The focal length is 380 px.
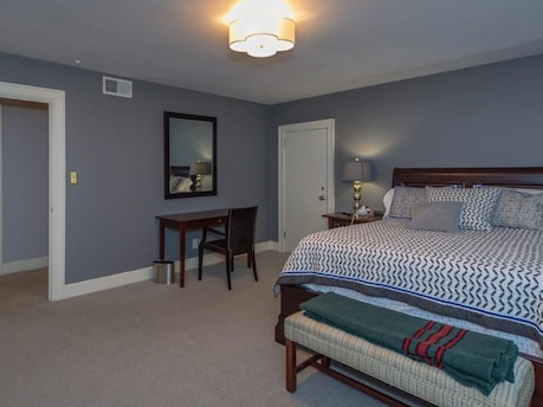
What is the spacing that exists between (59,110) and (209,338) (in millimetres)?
2608

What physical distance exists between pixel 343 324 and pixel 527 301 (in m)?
0.89

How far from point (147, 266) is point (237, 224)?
1.21 m

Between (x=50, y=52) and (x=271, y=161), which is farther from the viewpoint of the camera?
(x=271, y=161)

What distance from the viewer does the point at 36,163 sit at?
4651 millimetres

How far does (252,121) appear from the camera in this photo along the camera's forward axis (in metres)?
5.68

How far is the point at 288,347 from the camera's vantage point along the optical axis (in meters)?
2.28

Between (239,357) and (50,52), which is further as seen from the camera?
(50,52)

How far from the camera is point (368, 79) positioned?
4502 millimetres

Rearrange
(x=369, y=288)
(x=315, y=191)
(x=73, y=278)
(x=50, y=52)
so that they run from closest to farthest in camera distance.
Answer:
1. (x=369, y=288)
2. (x=50, y=52)
3. (x=73, y=278)
4. (x=315, y=191)

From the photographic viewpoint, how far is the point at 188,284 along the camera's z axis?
14.0 feet

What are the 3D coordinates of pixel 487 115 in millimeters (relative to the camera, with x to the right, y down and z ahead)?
(2158, -895, 3998)

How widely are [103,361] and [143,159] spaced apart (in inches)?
94.2

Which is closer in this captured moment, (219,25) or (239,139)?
(219,25)

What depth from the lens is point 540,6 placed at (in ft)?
8.58

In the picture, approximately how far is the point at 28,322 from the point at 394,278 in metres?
2.93

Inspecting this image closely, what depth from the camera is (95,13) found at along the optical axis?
2415 millimetres

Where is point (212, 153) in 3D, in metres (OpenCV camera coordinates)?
(-0.81, -0.69, 5.06)

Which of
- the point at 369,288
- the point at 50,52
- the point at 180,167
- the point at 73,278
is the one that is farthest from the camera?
the point at 180,167

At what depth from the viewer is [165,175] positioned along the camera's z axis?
448cm

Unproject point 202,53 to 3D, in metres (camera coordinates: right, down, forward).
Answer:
(-0.63, -1.36, 3.33)

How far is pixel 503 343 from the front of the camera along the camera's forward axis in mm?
1860

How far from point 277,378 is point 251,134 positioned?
3899 mm
